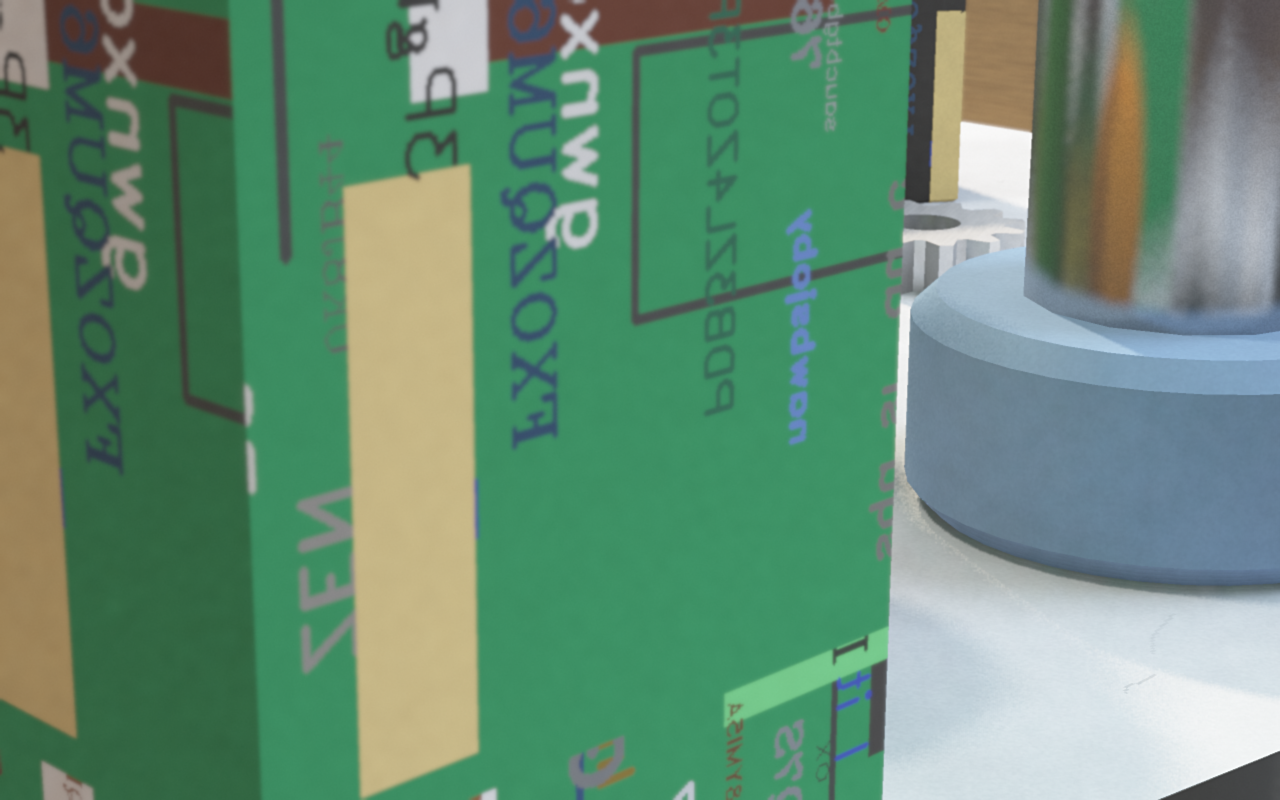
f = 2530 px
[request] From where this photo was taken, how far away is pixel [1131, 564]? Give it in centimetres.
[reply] 37.5cm
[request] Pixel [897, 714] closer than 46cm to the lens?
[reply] Yes
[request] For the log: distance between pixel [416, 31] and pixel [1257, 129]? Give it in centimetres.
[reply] 24.6cm
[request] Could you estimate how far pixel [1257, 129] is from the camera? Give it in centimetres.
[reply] 37.2cm
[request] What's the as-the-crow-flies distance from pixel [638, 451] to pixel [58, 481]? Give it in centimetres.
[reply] 3.9cm
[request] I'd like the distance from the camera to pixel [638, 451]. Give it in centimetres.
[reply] 17.2cm
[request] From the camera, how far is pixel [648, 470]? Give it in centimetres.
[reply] 17.3cm
